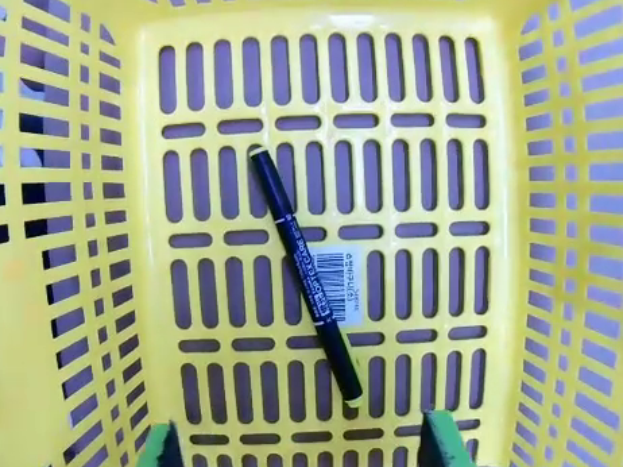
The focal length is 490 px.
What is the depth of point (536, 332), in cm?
21.8
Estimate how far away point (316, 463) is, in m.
0.26
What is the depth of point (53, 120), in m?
0.16
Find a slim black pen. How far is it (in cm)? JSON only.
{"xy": [306, 273], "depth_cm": 22.8}
